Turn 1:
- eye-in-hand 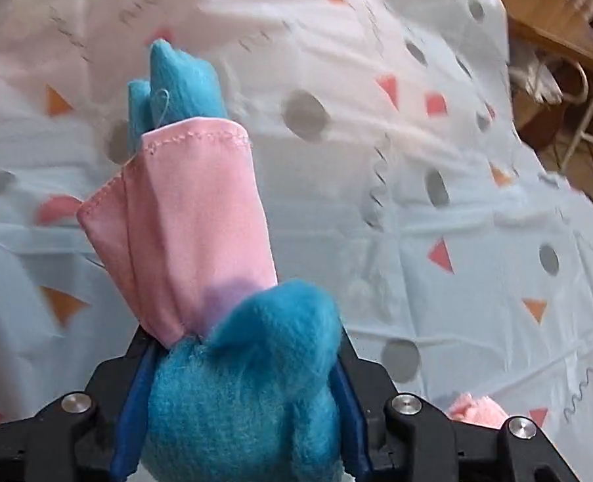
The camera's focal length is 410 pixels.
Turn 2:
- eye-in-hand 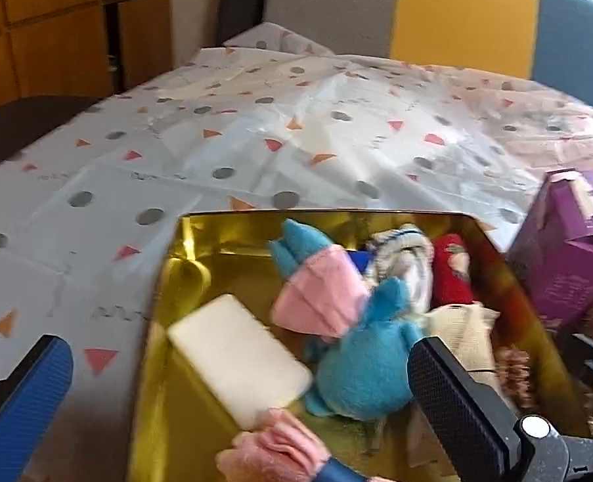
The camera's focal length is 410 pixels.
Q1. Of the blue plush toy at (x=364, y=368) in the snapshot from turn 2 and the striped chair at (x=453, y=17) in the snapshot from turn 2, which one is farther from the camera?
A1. The striped chair

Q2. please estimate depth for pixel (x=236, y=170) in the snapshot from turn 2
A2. 49.4cm

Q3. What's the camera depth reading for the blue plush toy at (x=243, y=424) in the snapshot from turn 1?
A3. 8.2cm

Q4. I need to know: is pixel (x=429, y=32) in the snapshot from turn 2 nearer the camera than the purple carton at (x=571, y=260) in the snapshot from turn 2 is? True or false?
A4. False

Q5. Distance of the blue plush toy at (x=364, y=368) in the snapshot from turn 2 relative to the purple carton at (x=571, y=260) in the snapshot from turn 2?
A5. 17.6cm

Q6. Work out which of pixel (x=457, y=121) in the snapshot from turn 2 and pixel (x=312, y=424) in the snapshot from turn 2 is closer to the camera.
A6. Pixel (x=312, y=424) in the snapshot from turn 2

